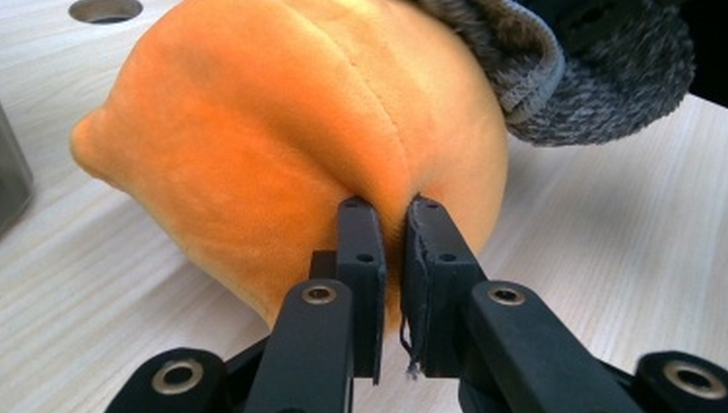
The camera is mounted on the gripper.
relative depth the point at (x=84, y=355) wrt the point at (x=154, y=84): 5.0 cm
the point at (x=529, y=41)/the point at (x=150, y=227) farther from lens: the point at (x=150, y=227)
nearer of the point at (x=402, y=223) and the point at (x=28, y=185): the point at (x=402, y=223)
camera range to the point at (x=695, y=336): 18.5 cm
the point at (x=28, y=185) distance from the point at (x=402, y=223): 17.8 cm
Distance (the point at (x=150, y=227), the point at (x=695, y=336)): 24.3 cm
the point at (x=529, y=41) → the point at (x=154, y=84) length: 11.6 cm
